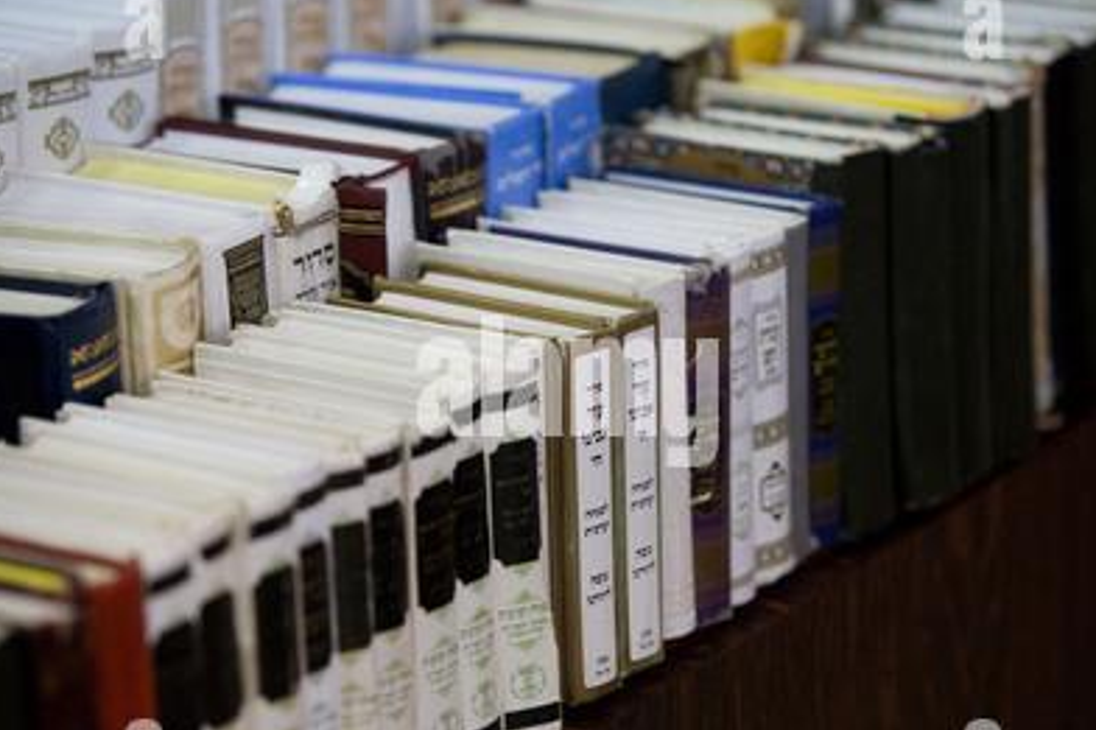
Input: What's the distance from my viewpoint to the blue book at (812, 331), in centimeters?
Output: 188.5
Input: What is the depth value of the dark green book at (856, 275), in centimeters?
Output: 191.2
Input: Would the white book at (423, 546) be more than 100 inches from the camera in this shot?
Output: no
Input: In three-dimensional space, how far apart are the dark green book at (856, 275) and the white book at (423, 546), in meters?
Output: 0.423
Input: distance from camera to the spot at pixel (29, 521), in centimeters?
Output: 149.6
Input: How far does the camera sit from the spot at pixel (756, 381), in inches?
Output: 72.2
